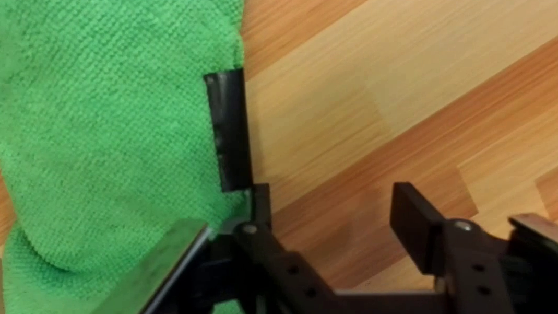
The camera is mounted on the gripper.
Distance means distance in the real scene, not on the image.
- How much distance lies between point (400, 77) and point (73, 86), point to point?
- Somewhere around 13.2 centimeters.
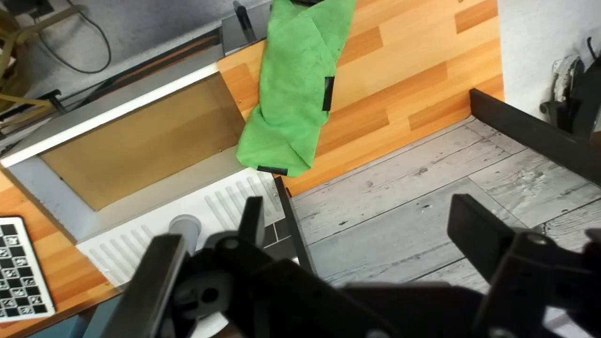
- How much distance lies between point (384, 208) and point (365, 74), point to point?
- Somewhere around 19.3 centimeters.
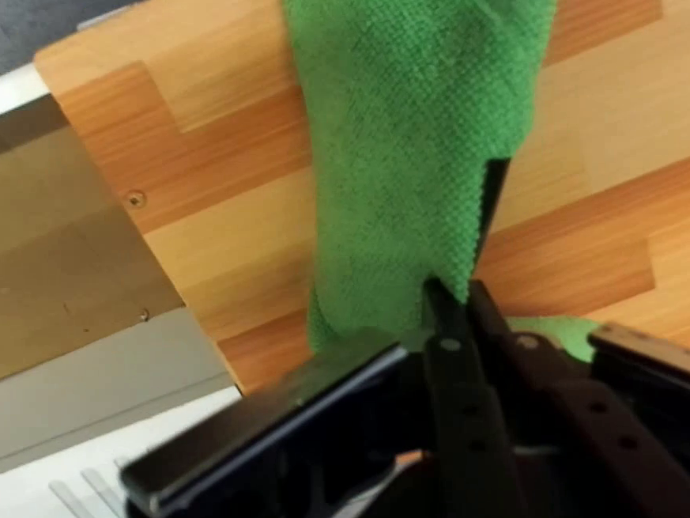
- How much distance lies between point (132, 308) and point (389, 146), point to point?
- Somewhere around 25.2 centimeters.
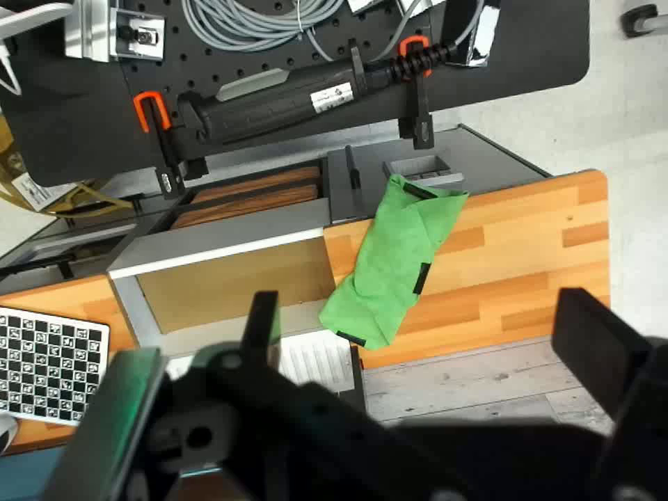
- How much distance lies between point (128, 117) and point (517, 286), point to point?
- Somewhere around 57.3 centimeters.
